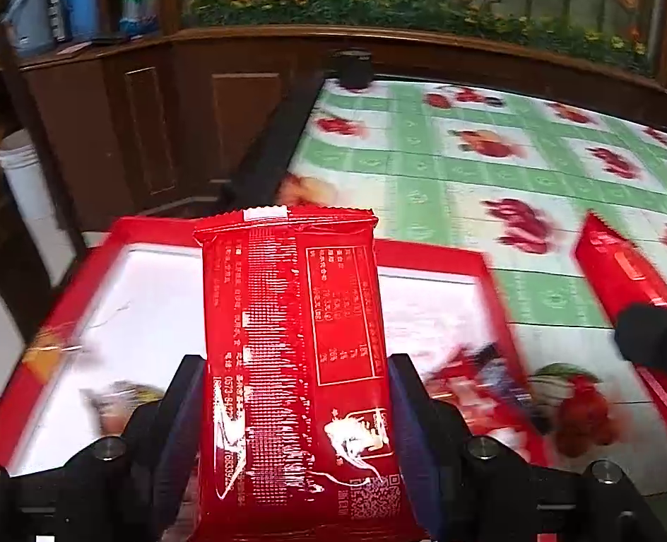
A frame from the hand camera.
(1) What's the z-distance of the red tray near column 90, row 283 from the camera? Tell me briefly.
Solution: The z-distance from the camera to the red tray near column 90, row 283 is 9.6 in.
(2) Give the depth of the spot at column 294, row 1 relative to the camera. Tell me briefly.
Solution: From the viewpoint of this photo, the spot at column 294, row 1 is 46.5 in away.
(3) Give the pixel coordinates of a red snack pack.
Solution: column 299, row 381
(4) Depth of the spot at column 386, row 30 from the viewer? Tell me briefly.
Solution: From the viewpoint of this photo, the spot at column 386, row 30 is 47.3 in away.
